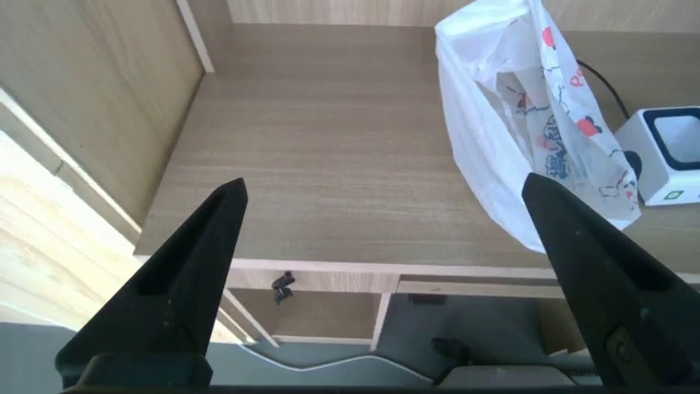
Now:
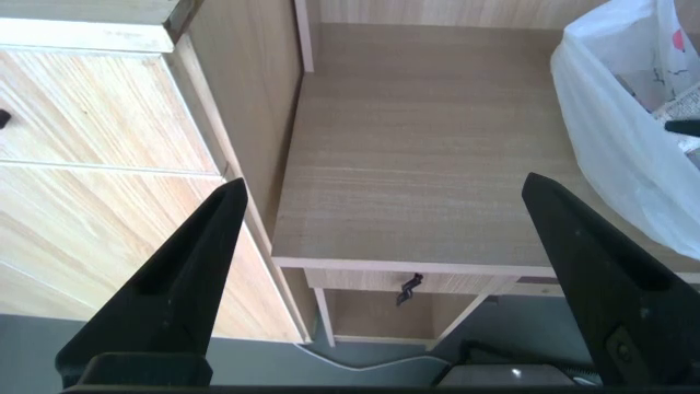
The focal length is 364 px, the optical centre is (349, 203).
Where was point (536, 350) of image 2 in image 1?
[481, 349]
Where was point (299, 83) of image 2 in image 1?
[197, 84]
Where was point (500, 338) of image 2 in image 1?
[445, 338]
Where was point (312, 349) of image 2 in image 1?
[256, 350]
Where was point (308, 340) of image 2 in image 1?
[251, 341]
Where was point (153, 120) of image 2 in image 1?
out of view
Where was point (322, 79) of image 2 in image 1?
[222, 79]
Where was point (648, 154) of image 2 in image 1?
[494, 150]
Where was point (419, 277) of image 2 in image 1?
[289, 275]
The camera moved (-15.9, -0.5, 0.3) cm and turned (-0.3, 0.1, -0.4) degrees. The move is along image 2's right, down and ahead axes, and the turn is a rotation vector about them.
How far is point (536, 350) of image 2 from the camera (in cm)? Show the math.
Match in image 1: (481, 349)
Lens distortion: small
Without the rotation = (481, 349) rotated by (0.3, -0.1, 0.4) degrees = (479, 348)
Shift in x = 479 - 536 = -57 px
Pixels from centre = 479 - 349 = 130 px
Depth = (focal length * move right - pixels from centre * move ahead) / shift = (364 * (-15.9) - 130 * 0.3) / (-57) = (-5787.6 - 39) / (-57) = -5826.6 / (-57) = 102.2 cm
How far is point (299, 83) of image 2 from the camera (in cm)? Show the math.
Match in image 1: (197, 84)
Lens distortion: small
Without the rotation = (197, 84) rotated by (0.3, -0.1, 0.4) degrees = (197, 81)
Shift in x = 197 - 299 = -102 px
Pixels from centre = 197 - 349 = -152 px
Depth = (focal length * move right - pixels from centre * move ahead) / shift = (364 * (-15.9) - (-152) * 0.3) / (-102) = (-5787.6 - (-45.6)) / (-102) = -5742 / (-102) = 56.3 cm
